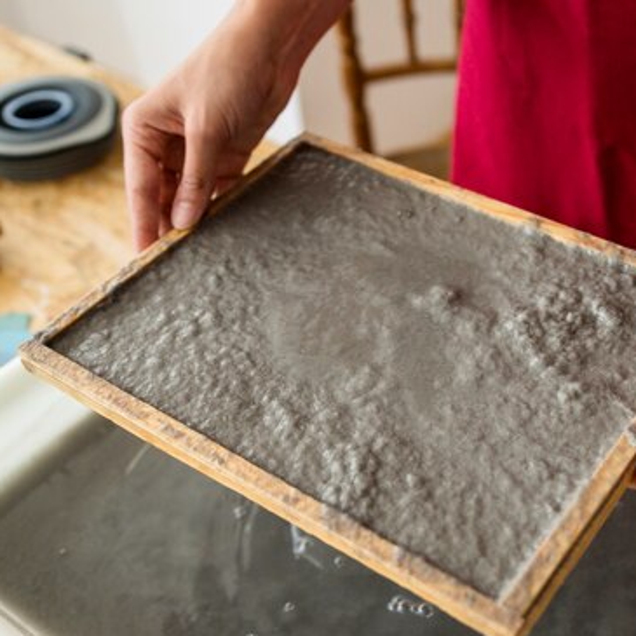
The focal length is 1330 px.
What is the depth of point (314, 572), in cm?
82.8
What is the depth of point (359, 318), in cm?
77.0
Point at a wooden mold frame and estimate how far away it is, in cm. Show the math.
Location: (335, 521)
Opposite edges: (58, 318), (602, 521)
Size in the image = √((602 - 58)² + (521 - 318)²) = 581 px
True size ≈ 29.0 cm
Distance from the camera = focal length · true size / size in the image = 1330 · 29.0 / 581 = 66.4 cm
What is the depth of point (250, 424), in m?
0.712
